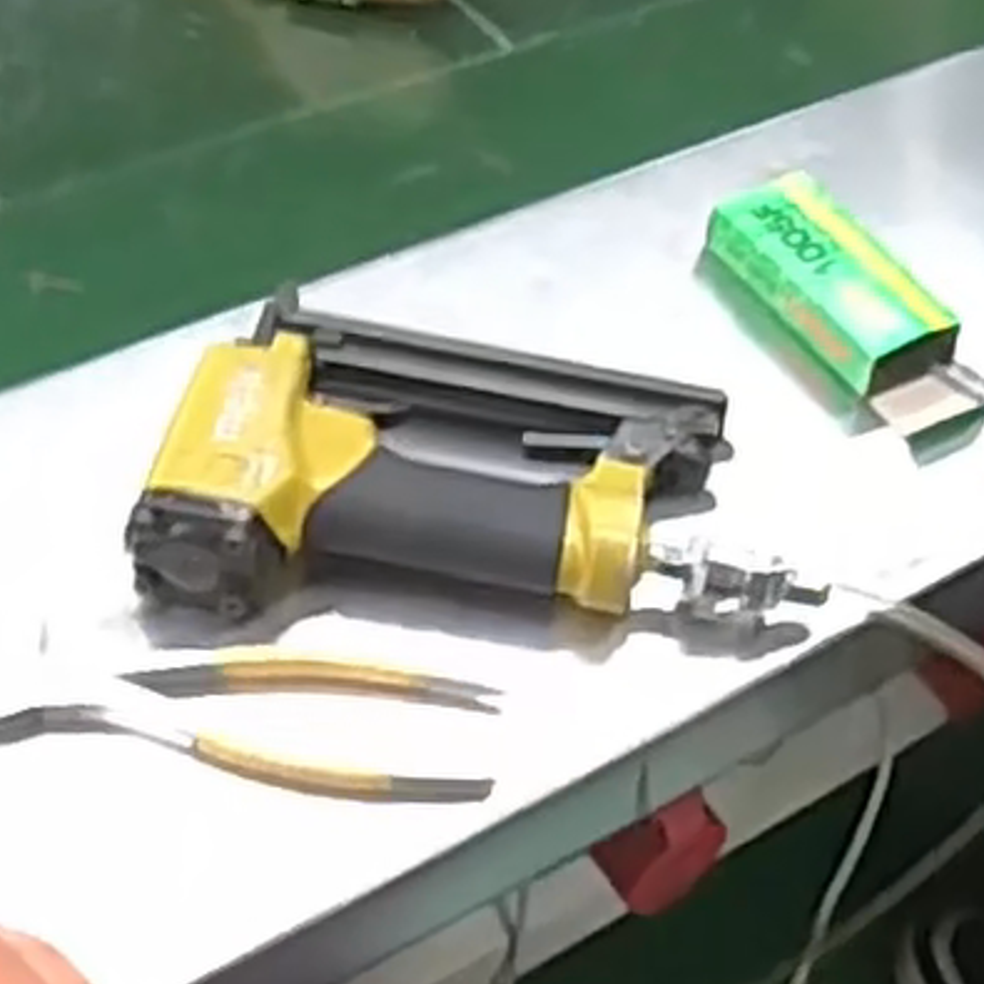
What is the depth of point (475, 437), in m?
0.581
